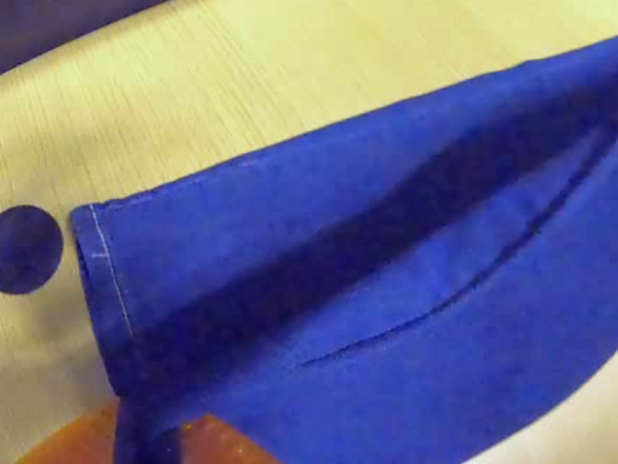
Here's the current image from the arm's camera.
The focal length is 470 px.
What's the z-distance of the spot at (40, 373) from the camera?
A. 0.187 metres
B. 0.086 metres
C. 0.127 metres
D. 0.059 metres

A

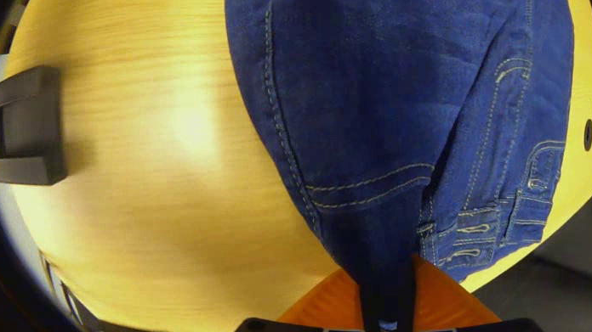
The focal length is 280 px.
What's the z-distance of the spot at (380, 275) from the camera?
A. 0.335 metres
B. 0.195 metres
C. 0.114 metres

C

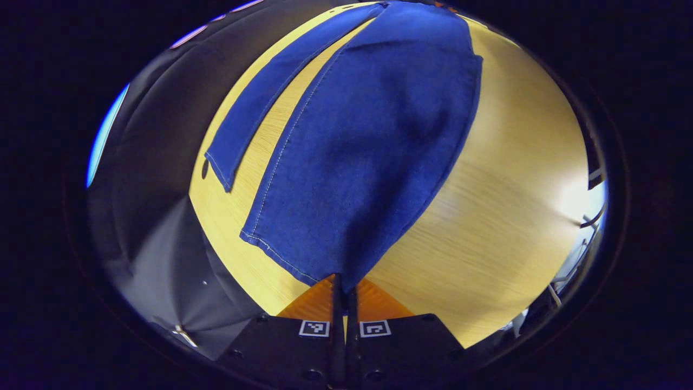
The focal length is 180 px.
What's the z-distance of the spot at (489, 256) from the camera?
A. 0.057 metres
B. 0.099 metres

B

